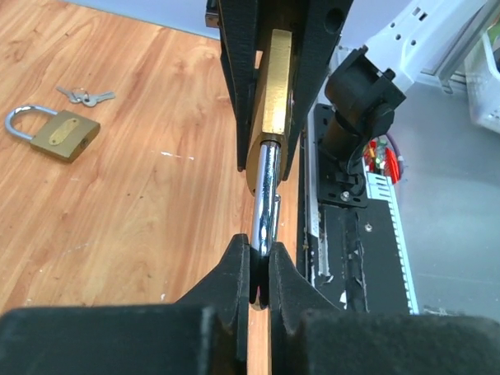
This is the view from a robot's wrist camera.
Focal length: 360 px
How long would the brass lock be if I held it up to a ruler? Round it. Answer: 11 centimetres
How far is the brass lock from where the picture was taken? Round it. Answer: 42 centimetres
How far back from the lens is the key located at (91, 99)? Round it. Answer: 48 centimetres
